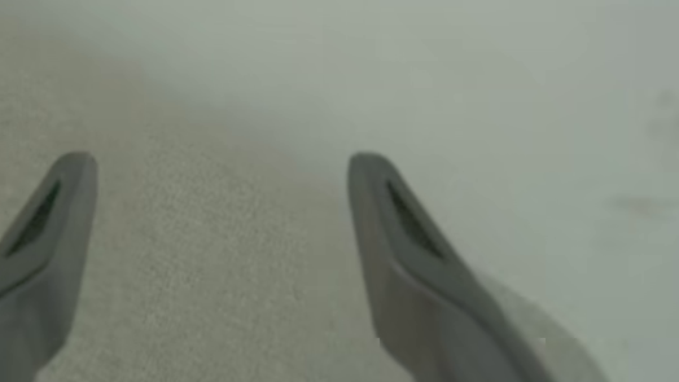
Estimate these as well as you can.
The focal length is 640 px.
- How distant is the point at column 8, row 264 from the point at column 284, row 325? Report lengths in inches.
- 10.5 in
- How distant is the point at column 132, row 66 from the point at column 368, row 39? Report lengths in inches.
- 9.0 in
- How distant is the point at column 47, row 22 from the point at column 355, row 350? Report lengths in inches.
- 17.4 in
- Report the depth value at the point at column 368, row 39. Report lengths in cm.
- 54.5 cm
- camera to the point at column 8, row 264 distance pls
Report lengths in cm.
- 7.9 cm
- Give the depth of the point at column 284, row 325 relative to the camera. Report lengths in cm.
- 33.7 cm
